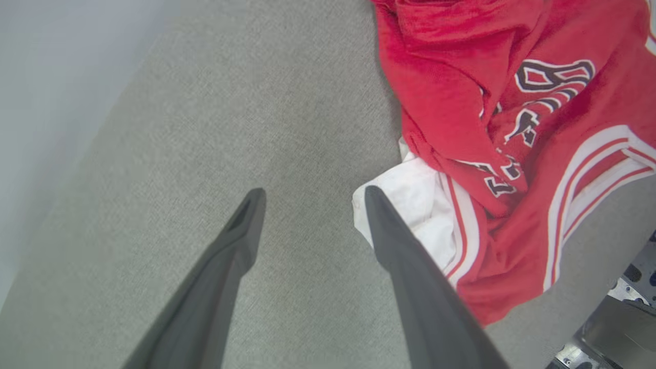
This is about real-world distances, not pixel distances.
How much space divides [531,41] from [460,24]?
59 mm

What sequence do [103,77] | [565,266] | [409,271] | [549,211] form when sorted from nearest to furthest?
[409,271]
[549,211]
[565,266]
[103,77]

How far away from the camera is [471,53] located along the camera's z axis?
0.18 m

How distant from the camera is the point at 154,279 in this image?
9.26 inches

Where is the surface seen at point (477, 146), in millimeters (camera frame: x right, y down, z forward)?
(104, -20, 172)

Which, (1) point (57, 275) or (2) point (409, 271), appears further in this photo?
(1) point (57, 275)

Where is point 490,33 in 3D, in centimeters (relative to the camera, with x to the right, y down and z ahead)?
(12.0, -10.5, 18.1)

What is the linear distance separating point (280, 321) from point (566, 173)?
0.860 ft

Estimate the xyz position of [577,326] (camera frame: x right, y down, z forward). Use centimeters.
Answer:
(23.6, 14.3, 21.9)

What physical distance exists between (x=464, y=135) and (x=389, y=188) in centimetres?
6.4

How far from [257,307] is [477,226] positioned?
19.8cm

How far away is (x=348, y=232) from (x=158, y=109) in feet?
0.74

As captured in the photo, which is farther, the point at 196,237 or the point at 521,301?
the point at 196,237

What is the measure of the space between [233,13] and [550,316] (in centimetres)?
41.9

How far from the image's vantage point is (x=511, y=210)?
0.627ft

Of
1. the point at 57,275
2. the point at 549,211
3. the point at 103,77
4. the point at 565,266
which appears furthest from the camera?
the point at 103,77

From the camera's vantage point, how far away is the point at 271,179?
0.740ft

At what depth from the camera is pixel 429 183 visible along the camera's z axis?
0.640 feet

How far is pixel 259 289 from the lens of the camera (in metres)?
0.22

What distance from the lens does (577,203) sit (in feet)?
0.69

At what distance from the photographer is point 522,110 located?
0.594ft

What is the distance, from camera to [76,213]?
0.26m

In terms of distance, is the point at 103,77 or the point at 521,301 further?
the point at 103,77
